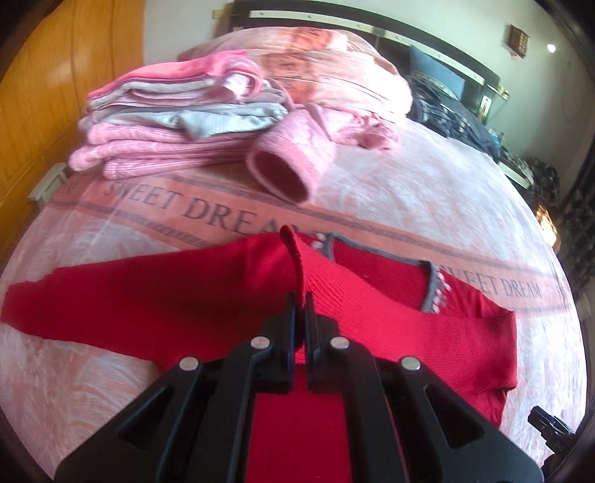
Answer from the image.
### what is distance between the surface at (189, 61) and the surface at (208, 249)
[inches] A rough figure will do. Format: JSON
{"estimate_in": 14}

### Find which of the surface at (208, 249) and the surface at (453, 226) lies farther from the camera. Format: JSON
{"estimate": "surface at (453, 226)"}

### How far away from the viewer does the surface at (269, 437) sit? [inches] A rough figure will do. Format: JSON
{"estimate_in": 6}

